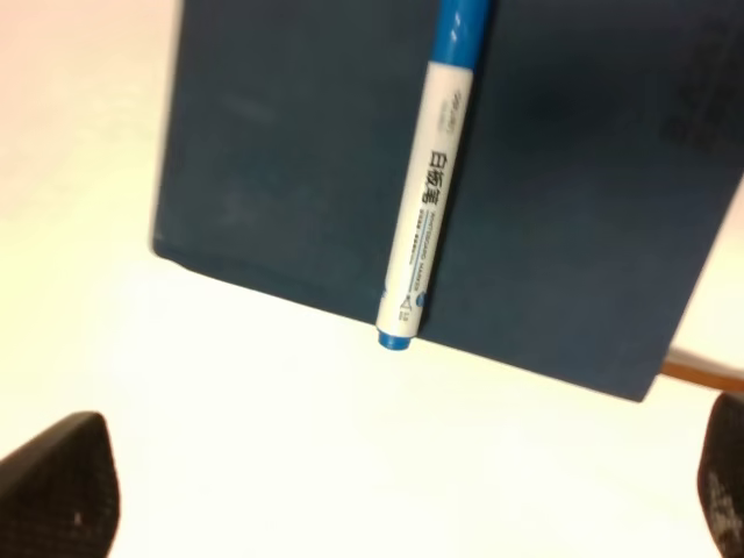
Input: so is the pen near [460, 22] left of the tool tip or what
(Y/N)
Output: N
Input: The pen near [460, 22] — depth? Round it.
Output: 23 centimeters
